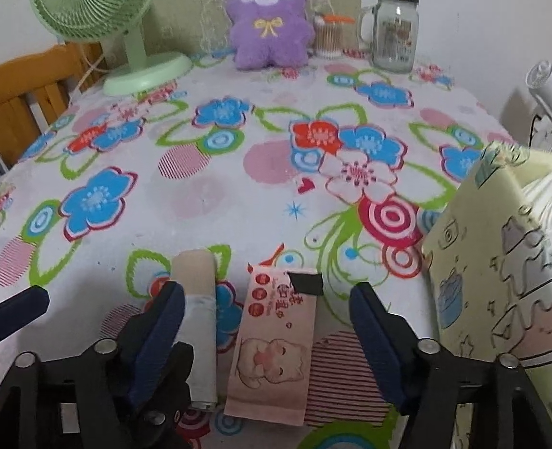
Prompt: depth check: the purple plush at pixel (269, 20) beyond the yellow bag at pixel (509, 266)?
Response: Yes.

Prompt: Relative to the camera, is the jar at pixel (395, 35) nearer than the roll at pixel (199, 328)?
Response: No.

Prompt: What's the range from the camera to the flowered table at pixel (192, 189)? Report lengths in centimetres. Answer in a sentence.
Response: The range from the camera to the flowered table at pixel (192, 189) is 24.2 centimetres.

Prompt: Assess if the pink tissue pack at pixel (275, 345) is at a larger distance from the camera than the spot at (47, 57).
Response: No.

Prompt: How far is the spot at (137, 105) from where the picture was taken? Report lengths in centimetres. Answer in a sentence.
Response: The spot at (137, 105) sits 37.2 centimetres from the camera.

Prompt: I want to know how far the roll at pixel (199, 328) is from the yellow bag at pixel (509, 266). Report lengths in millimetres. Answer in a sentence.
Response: As the crow flies, the roll at pixel (199, 328) to the yellow bag at pixel (509, 266) is 147 millimetres.

